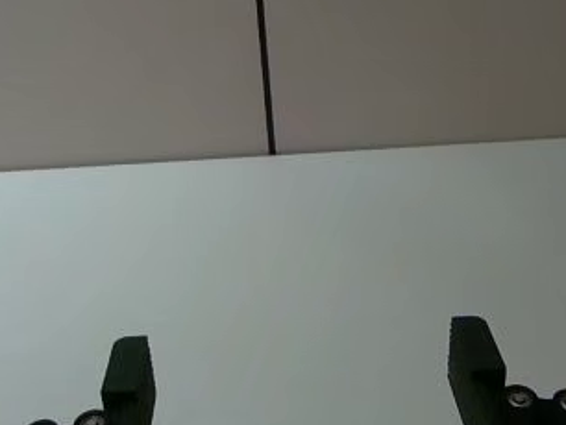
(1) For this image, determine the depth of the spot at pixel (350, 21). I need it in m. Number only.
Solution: 0.432
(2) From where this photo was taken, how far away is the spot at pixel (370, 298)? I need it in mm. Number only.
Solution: 400
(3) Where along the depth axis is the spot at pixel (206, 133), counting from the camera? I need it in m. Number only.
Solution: 0.491
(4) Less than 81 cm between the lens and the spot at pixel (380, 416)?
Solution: yep
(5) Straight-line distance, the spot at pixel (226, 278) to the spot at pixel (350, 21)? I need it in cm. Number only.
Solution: 16.9
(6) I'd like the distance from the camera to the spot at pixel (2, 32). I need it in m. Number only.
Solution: 0.441
